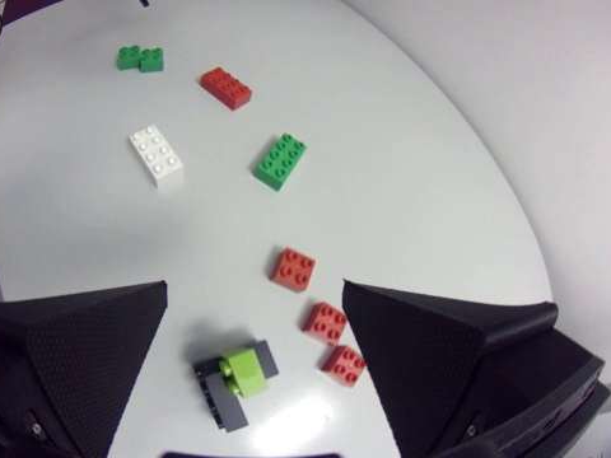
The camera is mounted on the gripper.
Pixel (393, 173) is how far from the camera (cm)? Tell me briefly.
Approximately 39.7cm.

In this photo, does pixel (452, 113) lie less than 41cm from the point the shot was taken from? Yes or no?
no

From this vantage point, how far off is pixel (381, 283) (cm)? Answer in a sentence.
It's about 32.0cm away.

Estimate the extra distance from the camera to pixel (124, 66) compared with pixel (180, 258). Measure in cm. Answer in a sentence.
I'd say 4.4cm.

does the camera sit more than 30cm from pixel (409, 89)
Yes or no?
yes

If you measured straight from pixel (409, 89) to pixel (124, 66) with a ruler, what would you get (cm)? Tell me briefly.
Straight line: 52.5cm.

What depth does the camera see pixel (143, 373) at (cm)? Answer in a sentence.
The depth is 19.4cm.

